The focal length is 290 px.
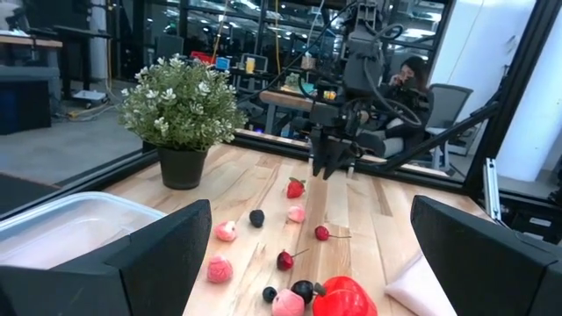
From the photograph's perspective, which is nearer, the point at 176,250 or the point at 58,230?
the point at 176,250

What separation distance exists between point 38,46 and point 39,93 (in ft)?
2.19

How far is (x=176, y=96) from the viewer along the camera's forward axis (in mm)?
433

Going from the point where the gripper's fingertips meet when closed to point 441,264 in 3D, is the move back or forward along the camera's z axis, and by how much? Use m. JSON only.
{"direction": "back", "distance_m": 0.020}

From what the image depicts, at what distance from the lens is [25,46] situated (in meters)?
3.12

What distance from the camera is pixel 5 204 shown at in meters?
1.67

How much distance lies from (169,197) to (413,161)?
777mm

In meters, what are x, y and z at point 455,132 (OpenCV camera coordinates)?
(0.451, -0.075, 0.742)

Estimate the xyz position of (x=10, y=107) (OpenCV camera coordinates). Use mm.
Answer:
(-2656, -515, 2729)

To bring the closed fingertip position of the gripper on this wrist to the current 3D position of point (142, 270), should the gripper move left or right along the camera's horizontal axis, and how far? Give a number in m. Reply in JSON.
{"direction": "left", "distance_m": 0.043}

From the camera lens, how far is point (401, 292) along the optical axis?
1.128 ft

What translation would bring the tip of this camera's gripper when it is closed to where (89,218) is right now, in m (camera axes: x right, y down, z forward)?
(-0.213, 0.041, 0.184)

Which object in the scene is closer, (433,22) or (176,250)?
(176,250)

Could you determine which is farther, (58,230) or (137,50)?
(137,50)

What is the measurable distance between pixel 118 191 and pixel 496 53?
5.23 metres

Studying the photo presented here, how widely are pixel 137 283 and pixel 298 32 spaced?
4661mm

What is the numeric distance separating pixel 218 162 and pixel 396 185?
47.5 cm

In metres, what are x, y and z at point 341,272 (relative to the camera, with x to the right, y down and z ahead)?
(0.078, 0.153, 0.387)

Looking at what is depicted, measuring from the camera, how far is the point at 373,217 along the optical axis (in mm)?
564

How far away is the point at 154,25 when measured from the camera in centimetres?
451.9

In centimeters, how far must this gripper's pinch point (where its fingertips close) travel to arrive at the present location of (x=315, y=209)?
45.1

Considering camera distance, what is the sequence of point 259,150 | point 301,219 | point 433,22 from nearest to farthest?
1. point 301,219
2. point 259,150
3. point 433,22

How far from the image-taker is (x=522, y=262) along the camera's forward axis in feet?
0.20

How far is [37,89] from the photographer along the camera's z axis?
2.94 meters

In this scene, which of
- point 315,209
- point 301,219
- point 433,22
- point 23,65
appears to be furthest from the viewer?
point 433,22

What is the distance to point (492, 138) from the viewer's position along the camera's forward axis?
0.74 m

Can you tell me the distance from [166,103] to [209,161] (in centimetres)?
26.9
